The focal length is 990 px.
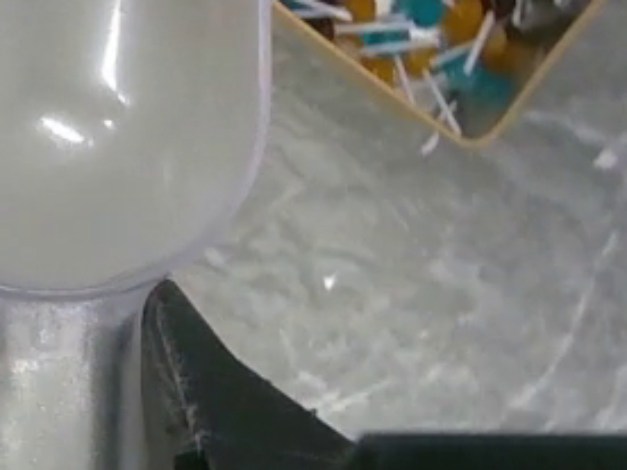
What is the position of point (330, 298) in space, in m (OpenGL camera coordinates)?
(0.005, -0.025, -0.413)

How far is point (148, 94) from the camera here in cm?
12.8

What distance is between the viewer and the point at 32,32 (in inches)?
4.85

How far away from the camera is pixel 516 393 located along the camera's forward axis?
17.72 inches

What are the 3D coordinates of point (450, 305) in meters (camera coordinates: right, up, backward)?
(0.053, -0.028, -0.430)

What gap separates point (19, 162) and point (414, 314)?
31.5cm

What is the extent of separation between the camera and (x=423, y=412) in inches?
17.30

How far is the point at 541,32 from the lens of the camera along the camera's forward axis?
0.38 m

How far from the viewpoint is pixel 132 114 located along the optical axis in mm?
127

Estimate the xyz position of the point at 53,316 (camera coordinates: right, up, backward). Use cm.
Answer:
(-3.2, -1.0, -11.9)

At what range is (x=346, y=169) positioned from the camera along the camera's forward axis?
1.311ft

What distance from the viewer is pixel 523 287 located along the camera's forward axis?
0.44 m

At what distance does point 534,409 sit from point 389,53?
17.3cm

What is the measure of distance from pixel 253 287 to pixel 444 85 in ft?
0.35

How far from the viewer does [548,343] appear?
1.469 ft

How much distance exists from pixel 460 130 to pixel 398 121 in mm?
30
